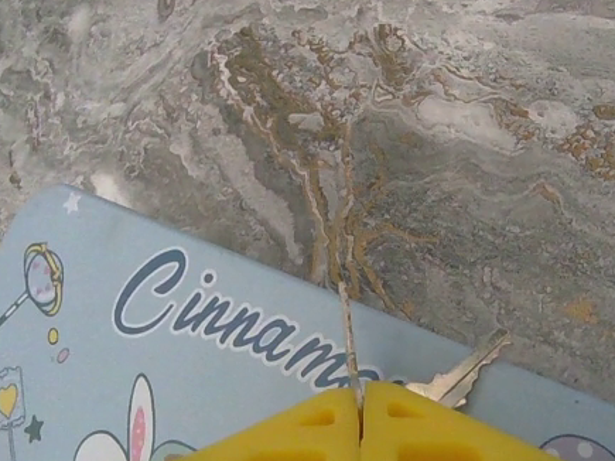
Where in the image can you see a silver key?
(468,372)

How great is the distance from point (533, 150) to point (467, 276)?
4.9 cm

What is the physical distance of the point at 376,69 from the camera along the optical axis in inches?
8.45

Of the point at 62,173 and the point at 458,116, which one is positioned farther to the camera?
the point at 62,173

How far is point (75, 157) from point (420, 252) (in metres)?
0.18

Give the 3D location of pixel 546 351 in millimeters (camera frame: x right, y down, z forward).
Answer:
(72, 37, 162)

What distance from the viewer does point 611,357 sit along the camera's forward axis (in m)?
0.15

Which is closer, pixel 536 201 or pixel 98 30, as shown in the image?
pixel 536 201

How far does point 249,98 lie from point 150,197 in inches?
2.37

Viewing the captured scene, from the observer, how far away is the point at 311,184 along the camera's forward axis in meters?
0.21

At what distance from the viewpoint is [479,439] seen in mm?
71

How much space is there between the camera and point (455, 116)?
19.5cm

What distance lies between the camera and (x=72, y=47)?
11.63 inches

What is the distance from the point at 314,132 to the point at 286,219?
0.121 ft

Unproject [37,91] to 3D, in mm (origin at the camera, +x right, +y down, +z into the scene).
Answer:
(-141, -73, 297)

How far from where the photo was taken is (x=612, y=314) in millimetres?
157

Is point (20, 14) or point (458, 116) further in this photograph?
point (20, 14)

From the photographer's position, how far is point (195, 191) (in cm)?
23.5
